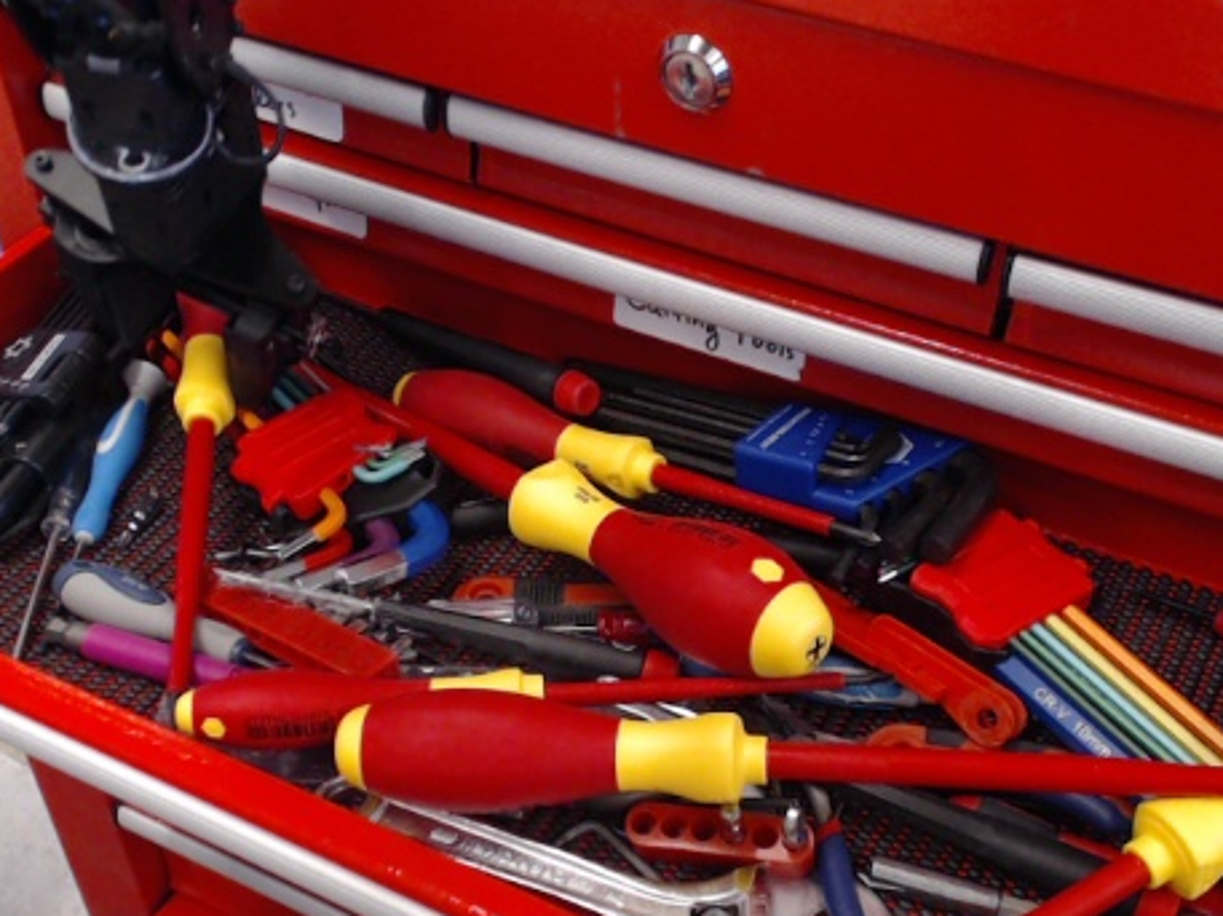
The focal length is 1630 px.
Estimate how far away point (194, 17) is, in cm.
43.4
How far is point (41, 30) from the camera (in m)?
0.43
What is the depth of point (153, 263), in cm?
49.8
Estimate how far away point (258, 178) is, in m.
0.51
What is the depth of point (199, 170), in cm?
47.5
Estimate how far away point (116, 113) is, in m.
0.44
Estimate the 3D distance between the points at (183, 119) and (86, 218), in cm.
6.6
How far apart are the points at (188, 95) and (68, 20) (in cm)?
3.5
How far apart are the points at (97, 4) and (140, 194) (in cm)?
8.4
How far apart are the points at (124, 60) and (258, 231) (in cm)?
8.3
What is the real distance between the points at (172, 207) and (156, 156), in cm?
1.9
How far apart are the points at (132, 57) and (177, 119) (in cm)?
2.5
